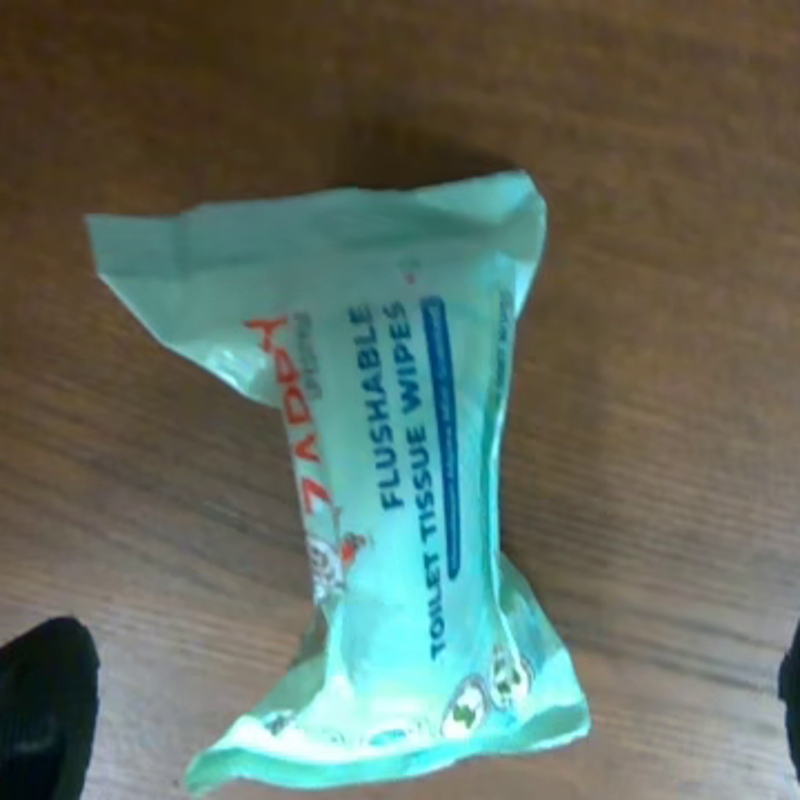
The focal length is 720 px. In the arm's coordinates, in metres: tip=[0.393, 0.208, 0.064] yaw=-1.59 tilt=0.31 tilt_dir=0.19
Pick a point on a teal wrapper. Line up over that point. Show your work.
Teal wrapper: at (338, 296)
Going straight down, the gripper lands at: (472, 575)
Error right in the picture ≈ -0.021 m
Error up in the picture ≈ 0.047 m
Picture right, in the arm's axes = (cos(yaw), sin(yaw)) = (cos(-1.59), sin(-1.59)) = (-0.019, -1.000)
Picture up, in the arm's axes = (-sin(yaw), cos(yaw)) = (1.000, -0.019)
Move = error right · picture right + error up · picture up = -0.021 · (-0.019, -1.000) + 0.047 · (1.000, -0.019) = (0.047, 0.020) m
Target = tip + move = (0.393, 0.208) + (0.047, 0.020) = (0.440, 0.228) m
Distance to move = √(0.047² + 0.020²) = 0.051 m
Lined up already (within 0.02 m)? 0.051 ≥ 0.02, so no
